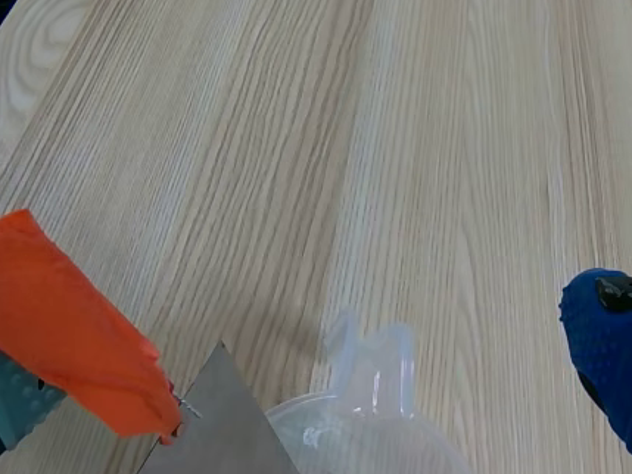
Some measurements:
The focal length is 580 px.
**Question:** Depth to the spot at pixel (130, 140), please.
A. 32.8 cm
B. 3.3 cm
C. 7.1 cm
D. 15.3 cm
**Answer:** A

**Question:** What's the depth of the spot at pixel (419, 389) in this frame?
A. 29.0 cm
B. 18.4 cm
**Answer:** A

**Question:** Compute the depth of the spot at pixel (310, 245) in camera coordinates.
A. 32.0 cm
B. 55.5 cm
**Answer:** A

**Question:** From the camera, how far is the spot at pixel (525, 66)?
A. 44.4 cm
B. 23.7 cm
C. 83.5 cm
D. 12.6 cm
**Answer:** A

**Question:** Would you say the spot at pixel (572, 212) sits under 20 cm away from the camera?
A. No
B. Yes
**Answer:** A

**Question:** Would you say the spot at pixel (142, 240) is behind the spot at pixel (255, 50), depth-wise, from the camera's view?
A. Yes
B. No
**Answer:** B

**Question:** need distance the spot at pixel (142, 240) to the spot at pixel (130, 140)
A. 6.3 cm
B. 1.1 cm
C. 3.5 cm
D. 1.9 cm
**Answer:** A

